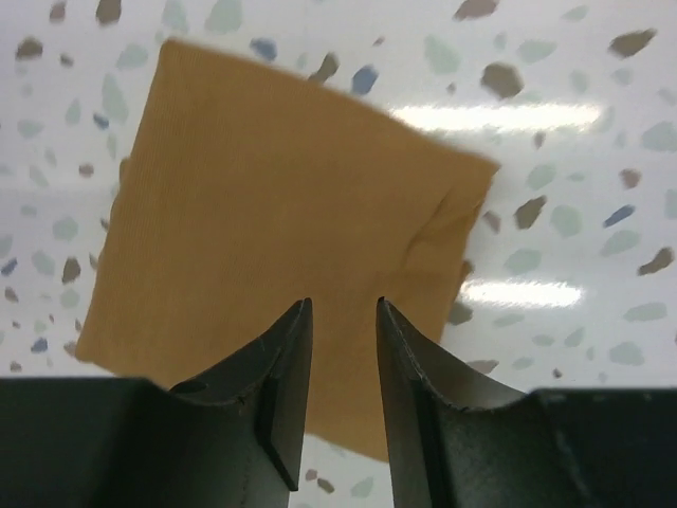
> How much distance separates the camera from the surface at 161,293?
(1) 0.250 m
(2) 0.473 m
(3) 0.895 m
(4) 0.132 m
1
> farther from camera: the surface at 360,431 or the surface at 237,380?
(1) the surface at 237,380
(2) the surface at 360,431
2
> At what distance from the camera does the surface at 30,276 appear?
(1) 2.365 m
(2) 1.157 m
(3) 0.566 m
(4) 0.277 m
4
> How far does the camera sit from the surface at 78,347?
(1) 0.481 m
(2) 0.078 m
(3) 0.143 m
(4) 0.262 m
4
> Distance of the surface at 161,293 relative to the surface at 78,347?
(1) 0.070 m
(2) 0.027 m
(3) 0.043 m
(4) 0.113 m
1
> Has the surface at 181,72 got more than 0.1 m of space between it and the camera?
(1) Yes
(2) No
1
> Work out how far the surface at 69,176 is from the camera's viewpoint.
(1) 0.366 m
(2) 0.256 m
2
